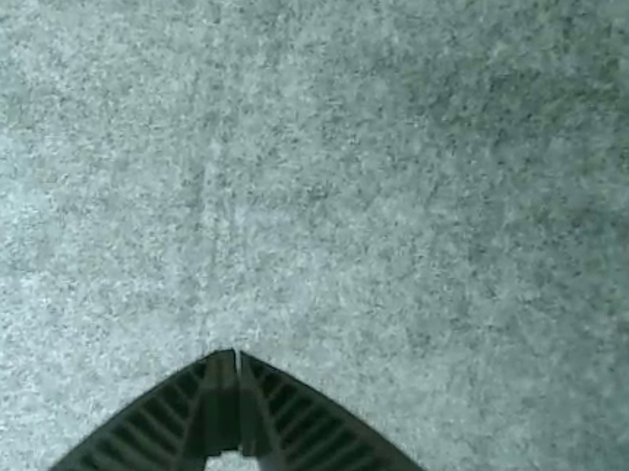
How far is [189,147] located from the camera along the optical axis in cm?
20.7

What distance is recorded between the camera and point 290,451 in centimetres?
10.3

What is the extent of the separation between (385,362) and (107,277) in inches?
3.78

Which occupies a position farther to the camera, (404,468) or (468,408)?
(468,408)

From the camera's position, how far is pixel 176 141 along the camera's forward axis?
0.206 m

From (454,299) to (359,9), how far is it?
0.319ft

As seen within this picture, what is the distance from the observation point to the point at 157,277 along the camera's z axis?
209 millimetres

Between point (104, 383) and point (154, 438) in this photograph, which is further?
point (104, 383)

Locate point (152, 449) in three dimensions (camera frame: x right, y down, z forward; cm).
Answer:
(-2.5, 3.3, 10.1)

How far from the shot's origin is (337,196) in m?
0.216

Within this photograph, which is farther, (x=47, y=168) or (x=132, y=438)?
(x=47, y=168)

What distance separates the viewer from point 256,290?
217 millimetres

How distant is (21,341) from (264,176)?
0.093 metres

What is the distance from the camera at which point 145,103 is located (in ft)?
0.659

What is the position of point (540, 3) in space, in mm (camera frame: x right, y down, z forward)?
(65, -67, 201)

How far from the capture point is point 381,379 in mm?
227

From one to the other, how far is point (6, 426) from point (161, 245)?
0.077m

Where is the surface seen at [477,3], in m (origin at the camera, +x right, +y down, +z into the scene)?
(0.047, -0.067, 0.200)

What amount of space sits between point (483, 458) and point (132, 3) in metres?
0.190

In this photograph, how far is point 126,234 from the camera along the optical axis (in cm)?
20.5

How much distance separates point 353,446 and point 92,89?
141 mm
